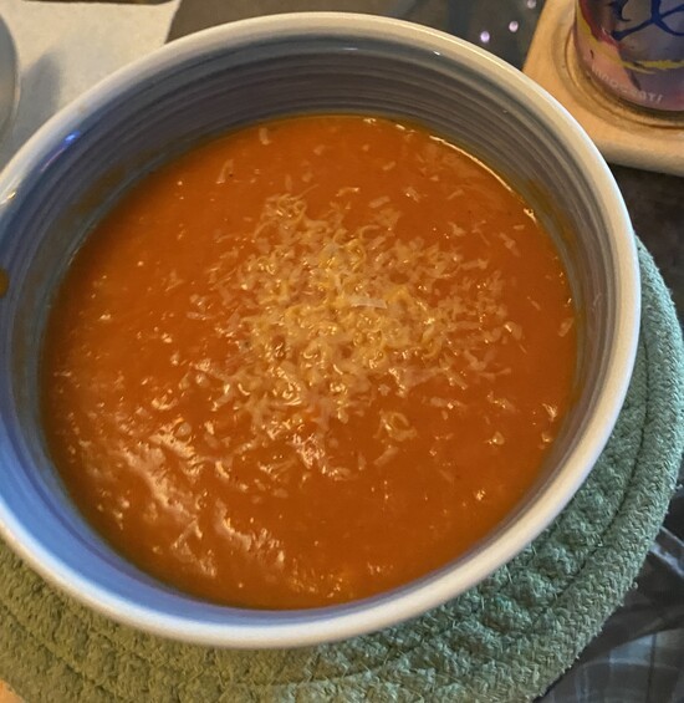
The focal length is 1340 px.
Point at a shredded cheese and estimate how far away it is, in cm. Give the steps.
Pixel: (348, 325)
Endpoints: (187, 375), (503, 305)
Apparent span = √((503 - 187)² + (375 - 305)²) = 324 px
Real span ≈ 8.5 cm
Distance = focal length · real span / apparent span = 1340 · 8.5 / 324 = 35.2 cm
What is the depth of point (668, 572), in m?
0.36
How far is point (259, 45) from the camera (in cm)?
35.8
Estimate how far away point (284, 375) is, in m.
0.35
